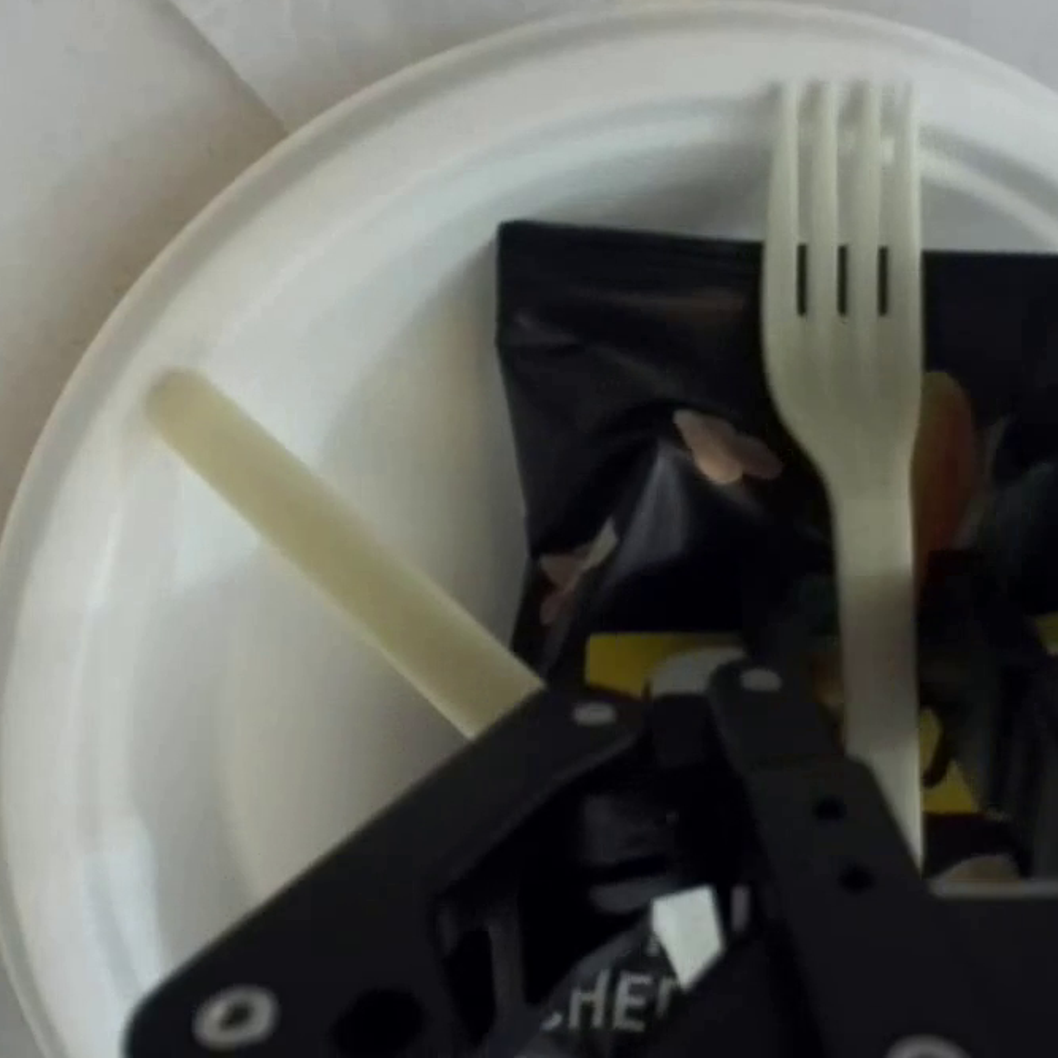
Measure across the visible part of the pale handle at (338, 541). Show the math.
True size ~ 1.0 cm
Endpoints: (304, 577), (360, 519)
Size in the image = sqrt((360 - 304)**2 + (577 - 519)**2) = 81 px
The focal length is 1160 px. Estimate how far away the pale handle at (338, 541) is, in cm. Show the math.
Distance = focal length * true size / size in the image = 1160 * 1.0 / 81 = 14.3 cm
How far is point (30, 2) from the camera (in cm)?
16.4
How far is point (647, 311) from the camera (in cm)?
15.9
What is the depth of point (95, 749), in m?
0.166
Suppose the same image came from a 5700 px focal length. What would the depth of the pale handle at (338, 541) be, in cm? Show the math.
Distance = focal length * true size / size in the image = 5700 * 1.0 / 81 = 70.4 cm
